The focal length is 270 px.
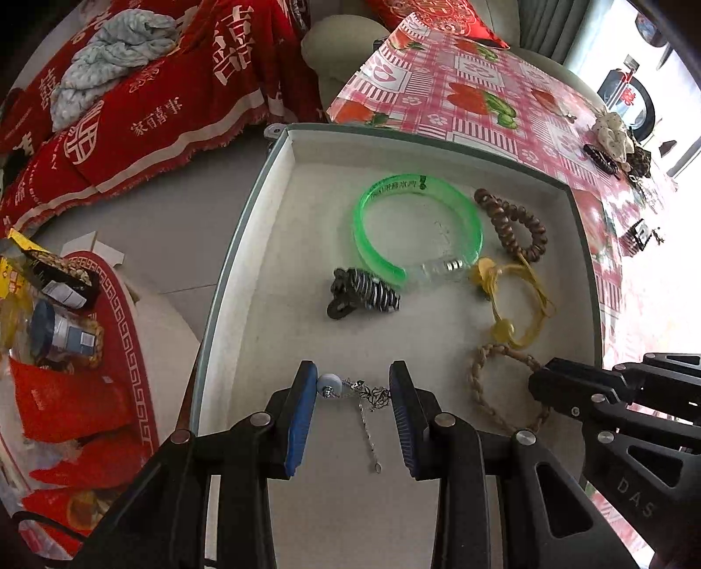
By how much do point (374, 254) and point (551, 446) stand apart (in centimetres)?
16.2

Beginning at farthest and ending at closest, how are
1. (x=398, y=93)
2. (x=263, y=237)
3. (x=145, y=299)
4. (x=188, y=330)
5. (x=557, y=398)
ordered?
(x=188, y=330) > (x=145, y=299) > (x=398, y=93) > (x=263, y=237) > (x=557, y=398)

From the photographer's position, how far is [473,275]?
0.475 ft

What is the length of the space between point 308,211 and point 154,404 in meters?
0.383

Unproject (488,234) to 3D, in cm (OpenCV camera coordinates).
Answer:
(8.5, -4.1, 15.2)

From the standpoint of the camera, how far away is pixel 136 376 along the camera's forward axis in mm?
317

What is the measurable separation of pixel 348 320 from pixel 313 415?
0.053 meters

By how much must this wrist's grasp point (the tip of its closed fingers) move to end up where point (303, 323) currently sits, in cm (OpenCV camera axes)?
(-2.6, -2.2, 1.0)

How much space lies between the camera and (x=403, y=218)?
0.158 m

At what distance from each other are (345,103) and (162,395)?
473 millimetres

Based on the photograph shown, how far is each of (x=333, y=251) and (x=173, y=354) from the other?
1.507 feet

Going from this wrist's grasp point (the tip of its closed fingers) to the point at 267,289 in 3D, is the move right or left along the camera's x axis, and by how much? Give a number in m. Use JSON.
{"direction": "left", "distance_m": 0.048}

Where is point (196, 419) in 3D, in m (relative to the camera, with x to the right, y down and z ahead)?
(-0.069, 0.053, 0.097)

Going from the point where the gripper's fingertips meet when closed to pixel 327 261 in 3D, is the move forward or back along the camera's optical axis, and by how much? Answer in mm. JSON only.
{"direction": "forward", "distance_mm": 20}

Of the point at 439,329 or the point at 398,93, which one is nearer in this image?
the point at 439,329

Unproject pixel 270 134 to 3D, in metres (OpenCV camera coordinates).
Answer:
(-0.077, -0.153, 0.209)

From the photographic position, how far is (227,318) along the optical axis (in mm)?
121

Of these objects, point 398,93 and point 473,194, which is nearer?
point 473,194

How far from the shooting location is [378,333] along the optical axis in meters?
0.138

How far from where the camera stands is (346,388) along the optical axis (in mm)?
129

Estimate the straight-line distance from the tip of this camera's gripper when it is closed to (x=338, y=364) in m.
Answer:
0.008

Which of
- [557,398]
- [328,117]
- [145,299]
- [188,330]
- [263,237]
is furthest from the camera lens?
[188,330]

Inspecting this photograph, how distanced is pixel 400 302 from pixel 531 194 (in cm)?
13.2

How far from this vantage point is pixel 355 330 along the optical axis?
0.456 ft

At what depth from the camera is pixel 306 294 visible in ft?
0.475

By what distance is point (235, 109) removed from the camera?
2.061 ft

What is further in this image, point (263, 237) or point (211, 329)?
point (263, 237)
